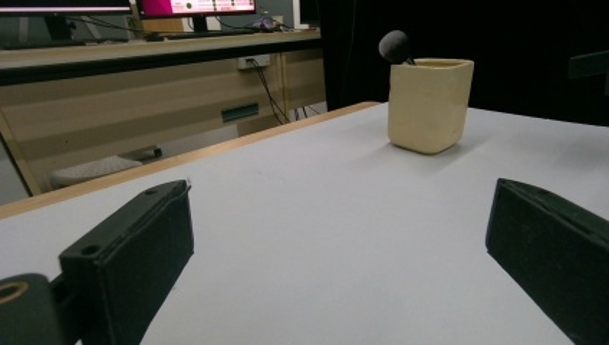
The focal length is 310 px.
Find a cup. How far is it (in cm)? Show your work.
Position in the image: (430, 82)
Edges: (388, 102), (465, 108)
Apparent size = sqrt((465 - 388)^2 + (108 - 102)^2) = 77 px
Physical size ≈ 9.6 cm
Depth = focal length * physical size / apparent size = 310 * 9.6 / 77 = 38.6 cm
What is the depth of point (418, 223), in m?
0.271
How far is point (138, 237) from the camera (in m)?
0.068
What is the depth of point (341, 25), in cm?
132.3
